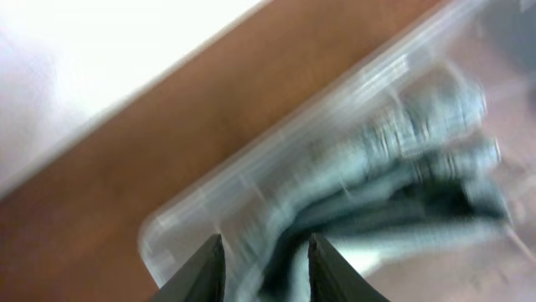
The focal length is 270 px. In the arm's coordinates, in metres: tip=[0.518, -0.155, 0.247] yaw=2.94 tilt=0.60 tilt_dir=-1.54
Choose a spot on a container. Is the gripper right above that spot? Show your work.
Container: at (473, 39)
Going straight down, the gripper lands at: (299, 203)
Gap right in the image ≈ 0.217 m
Gap up in the image ≈ 0.205 m
Image right, in the arm's axes = (cos(yaw), sin(yaw)) = (cos(2.94), sin(2.94)) = (-0.980, 0.200)
Image up, in the arm's axes = (-sin(yaw), cos(yaw)) = (-0.200, -0.980)
Move = gap right × image right + gap up × image up = 0.217 × (-0.980, 0.200) + 0.205 × (-0.200, -0.980) = (-0.254, -0.158) m
New position = tip + move = (0.518, -0.155) + (-0.254, -0.158) = (0.264, -0.313) m
Distance to move = √((-0.254)² + (-0.158)²) = 0.299 m
Lined up (within 0.02 m)? 0.299 ≥ 0.02, so no
